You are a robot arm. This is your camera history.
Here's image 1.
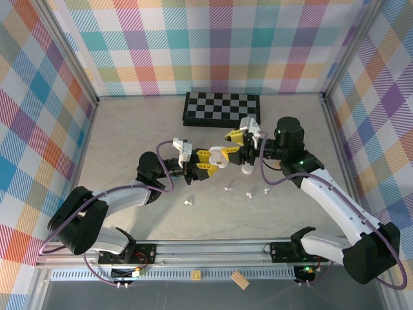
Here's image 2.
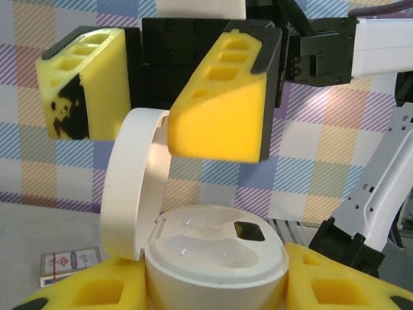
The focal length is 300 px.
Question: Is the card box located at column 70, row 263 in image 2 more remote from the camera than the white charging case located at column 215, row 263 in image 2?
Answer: Yes.

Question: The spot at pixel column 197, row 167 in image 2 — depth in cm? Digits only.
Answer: 72.1

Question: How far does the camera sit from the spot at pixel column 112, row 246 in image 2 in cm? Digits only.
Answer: 7.2

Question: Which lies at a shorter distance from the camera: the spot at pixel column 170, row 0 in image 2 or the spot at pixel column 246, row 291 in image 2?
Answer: spot at pixel column 246, row 291 in image 2

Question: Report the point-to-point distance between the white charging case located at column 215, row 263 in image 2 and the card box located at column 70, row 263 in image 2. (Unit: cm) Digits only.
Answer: 48.6

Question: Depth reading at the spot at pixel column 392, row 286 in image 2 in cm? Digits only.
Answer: 6.4

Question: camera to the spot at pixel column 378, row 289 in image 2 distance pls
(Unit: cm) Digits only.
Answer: 6.3

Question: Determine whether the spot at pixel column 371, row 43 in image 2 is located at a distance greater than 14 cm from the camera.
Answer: Yes.

